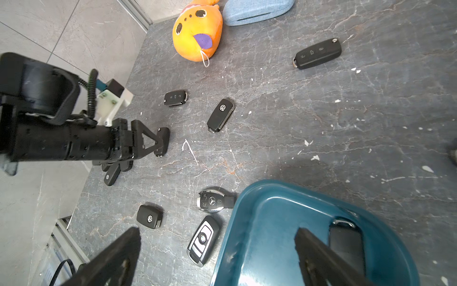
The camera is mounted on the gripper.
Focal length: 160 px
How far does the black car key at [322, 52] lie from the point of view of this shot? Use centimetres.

Roughly 25.9 cm.

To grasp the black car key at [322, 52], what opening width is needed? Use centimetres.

Just about 3.4 cm.

